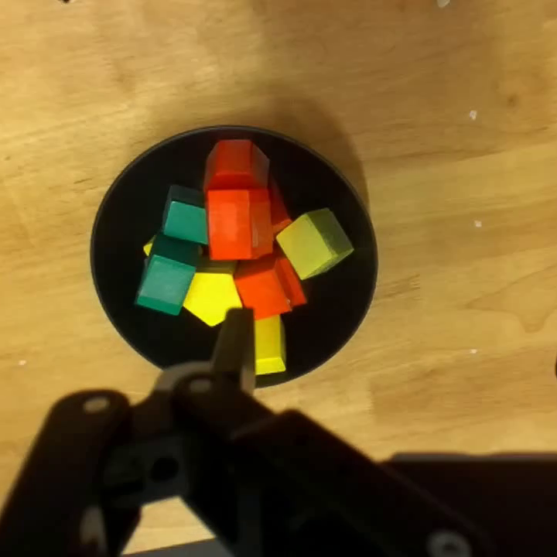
Any idea how wide the duller yellow block near (311, 247) is? Round it.
Answer: 4 centimetres
Calculate the distance from the bright-yellow block near (211, 296) to the duller yellow block near (311, 247). Round it.
Answer: 7 centimetres
Find the distance between the bright-yellow block near (211, 296) and the camera. Round it.
Answer: 37 centimetres
What distance is the duller yellow block near (311, 247) from the camera at? Round it.
Answer: 36 centimetres
